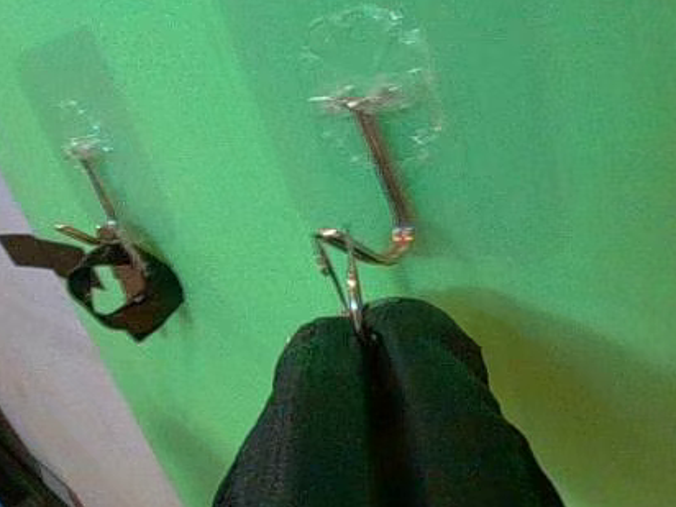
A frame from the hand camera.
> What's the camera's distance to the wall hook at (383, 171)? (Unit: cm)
Close to 10.0 centimetres.
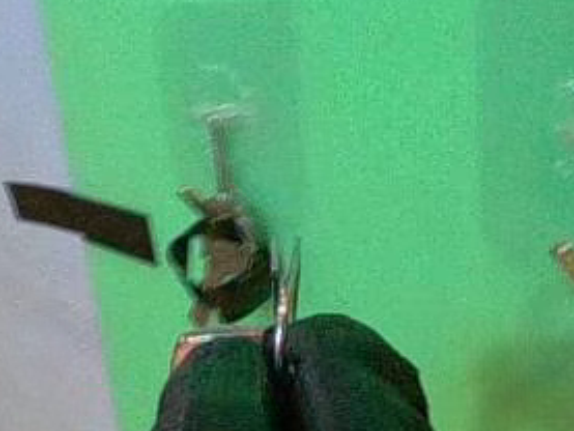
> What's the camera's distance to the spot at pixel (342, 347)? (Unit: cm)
Close to 9.0 centimetres.
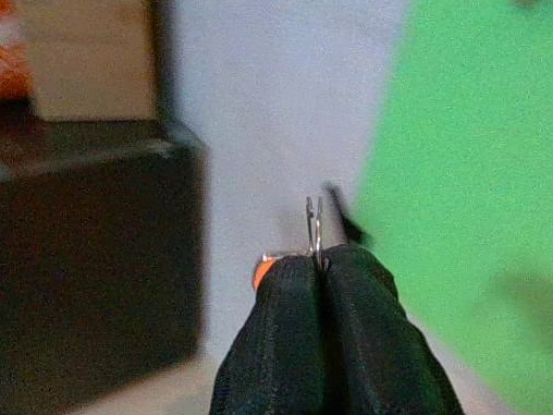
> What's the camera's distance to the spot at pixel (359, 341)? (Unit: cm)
Close to 6.4 centimetres.
